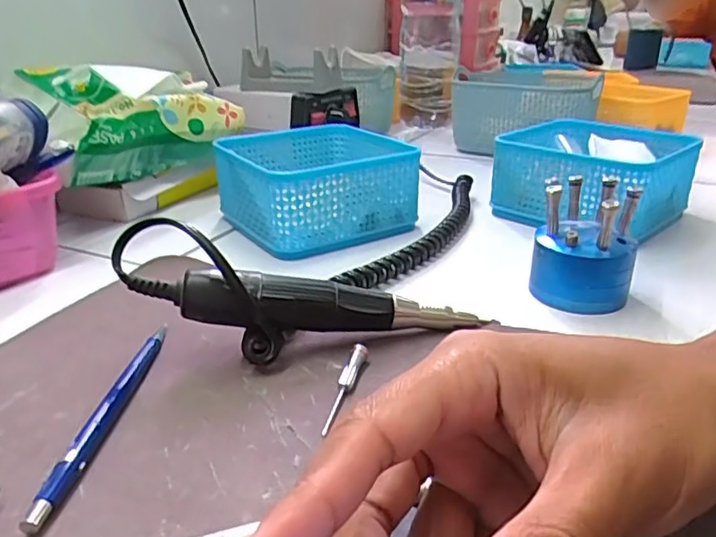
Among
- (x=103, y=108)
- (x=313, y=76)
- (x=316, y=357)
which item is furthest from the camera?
(x=313, y=76)

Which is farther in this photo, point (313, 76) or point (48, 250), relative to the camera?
point (313, 76)

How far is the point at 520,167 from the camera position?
472 millimetres

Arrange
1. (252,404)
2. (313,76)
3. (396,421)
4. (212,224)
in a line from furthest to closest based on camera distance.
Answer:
(313,76)
(212,224)
(252,404)
(396,421)

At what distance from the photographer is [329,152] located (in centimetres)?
55.2

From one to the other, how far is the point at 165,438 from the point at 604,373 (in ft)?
0.577

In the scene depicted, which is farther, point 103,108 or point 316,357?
point 103,108

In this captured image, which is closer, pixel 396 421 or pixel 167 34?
pixel 396 421

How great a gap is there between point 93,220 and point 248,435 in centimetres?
34.1

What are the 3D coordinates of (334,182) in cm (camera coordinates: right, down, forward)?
(-1.6, -6.0, 41.8)

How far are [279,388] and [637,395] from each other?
16.7 cm

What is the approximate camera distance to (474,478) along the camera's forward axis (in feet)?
0.583

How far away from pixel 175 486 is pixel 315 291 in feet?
0.372

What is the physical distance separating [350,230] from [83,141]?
0.208 m

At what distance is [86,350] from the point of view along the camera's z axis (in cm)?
31.3

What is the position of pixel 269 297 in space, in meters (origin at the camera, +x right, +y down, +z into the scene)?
(-0.043, 0.014, 0.291)

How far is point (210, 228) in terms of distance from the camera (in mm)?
515

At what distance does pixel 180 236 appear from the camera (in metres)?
0.513

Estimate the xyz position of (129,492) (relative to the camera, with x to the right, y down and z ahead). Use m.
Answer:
(-0.084, 0.083, 0.221)

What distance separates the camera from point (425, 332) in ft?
1.050

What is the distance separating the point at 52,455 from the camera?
241 millimetres

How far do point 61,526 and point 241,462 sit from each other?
0.064 metres

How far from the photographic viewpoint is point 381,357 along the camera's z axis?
0.303 m
